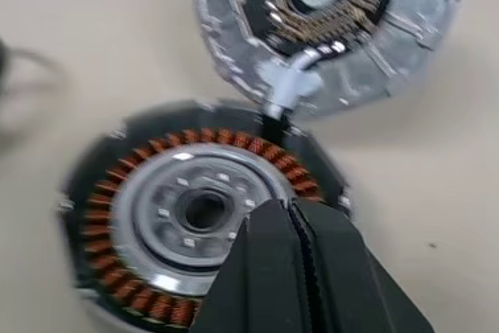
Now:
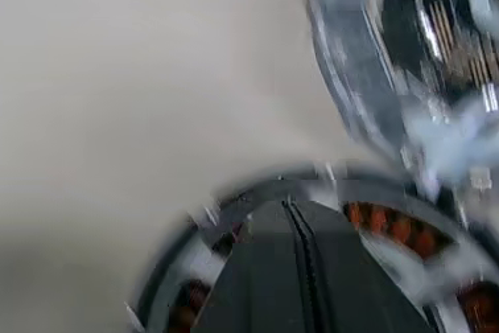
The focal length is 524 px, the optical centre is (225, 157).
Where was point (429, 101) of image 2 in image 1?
[273, 50]
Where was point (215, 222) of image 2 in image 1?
[125, 136]
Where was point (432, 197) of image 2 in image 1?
[275, 119]
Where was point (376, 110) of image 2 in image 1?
[239, 57]
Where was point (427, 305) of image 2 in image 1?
[268, 186]
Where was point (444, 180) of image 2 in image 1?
[282, 106]
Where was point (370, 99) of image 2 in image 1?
[234, 53]
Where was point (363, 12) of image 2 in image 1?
out of view
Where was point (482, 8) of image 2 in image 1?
out of view
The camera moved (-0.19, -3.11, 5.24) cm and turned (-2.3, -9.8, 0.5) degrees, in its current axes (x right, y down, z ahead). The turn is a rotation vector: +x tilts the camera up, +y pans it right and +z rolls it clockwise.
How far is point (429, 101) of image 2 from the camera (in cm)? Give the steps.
In image 1: (273, 50)
Lens distortion: small
Without the rotation = (273, 50) rotated by (2.3, 9.8, -0.5) degrees = (366, 23)
Disparity in y = 23 − 101 = -78 px
Pixels from centre = 23 − 157 = -134 px
Depth = (focal length × move down − pixels from centre × move ahead) / disparity = (524 × (-3.11) − (-134) × 5.24) / (-78) = (-1629.64 − (-702.16)) / (-78) = -927.48 / (-78) = 11.9 cm
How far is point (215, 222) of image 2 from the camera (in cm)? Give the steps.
In image 1: (125, 136)
Lens distortion: small
Without the rotation = (125, 136) rotated by (2.3, 9.8, -0.5) degrees = (215, 116)
Disparity in y = 116 − 222 = -106 px
Pixels from centre = 116 − 157 = -41 px
Depth = (focal length × move down − pixels from centre × move ahead) / disparity = (524 × (-3.11) − (-41) × 5.24) / (-106) = (-1629.64 − (-214.84)) / (-106) = -1414.8 / (-106) = 13.3 cm
